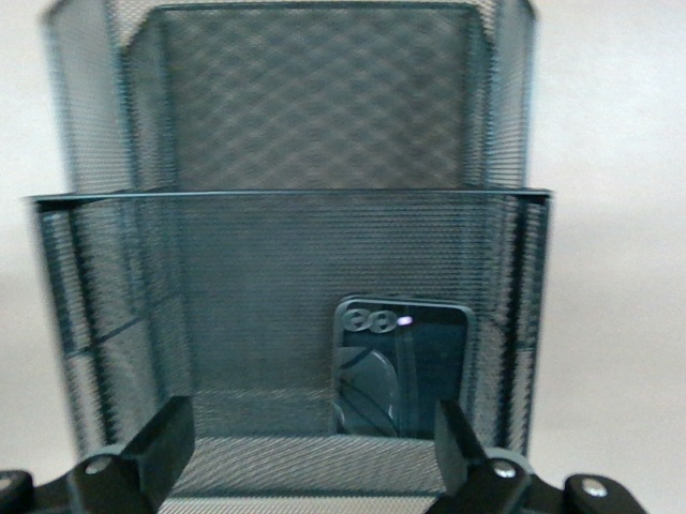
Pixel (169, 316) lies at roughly 13.0 inches from the camera.
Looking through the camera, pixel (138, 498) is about 3.5 inches away.
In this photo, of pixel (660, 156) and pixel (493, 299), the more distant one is pixel (660, 156).
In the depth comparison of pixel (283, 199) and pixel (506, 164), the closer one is pixel (506, 164).
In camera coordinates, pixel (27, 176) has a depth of 13.4 inches.
